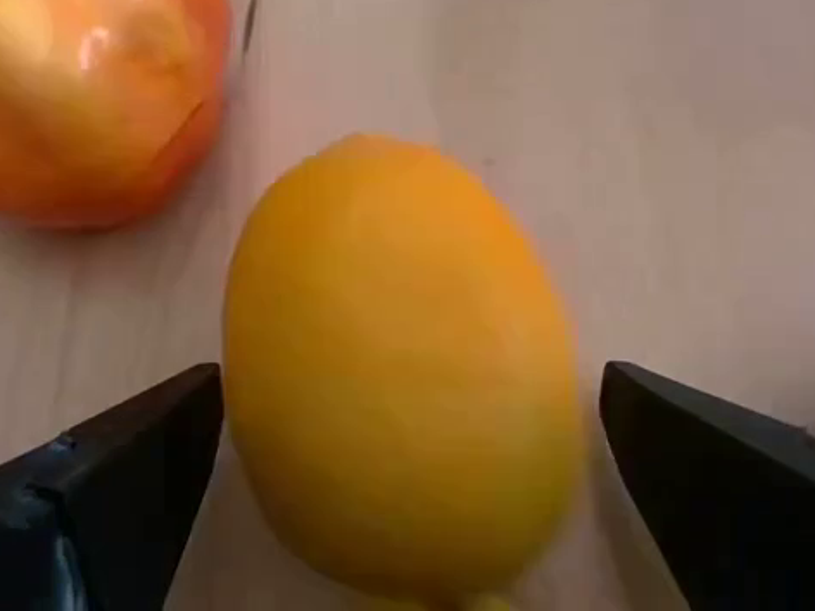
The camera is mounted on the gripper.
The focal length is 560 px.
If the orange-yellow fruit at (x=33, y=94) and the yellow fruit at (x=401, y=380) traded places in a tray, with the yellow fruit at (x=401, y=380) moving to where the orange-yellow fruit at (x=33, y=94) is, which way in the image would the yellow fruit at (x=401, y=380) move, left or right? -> left
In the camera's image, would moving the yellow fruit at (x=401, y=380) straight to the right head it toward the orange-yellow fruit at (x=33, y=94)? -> no
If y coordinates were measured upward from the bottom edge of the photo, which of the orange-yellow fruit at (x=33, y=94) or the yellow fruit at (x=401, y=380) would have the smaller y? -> the yellow fruit
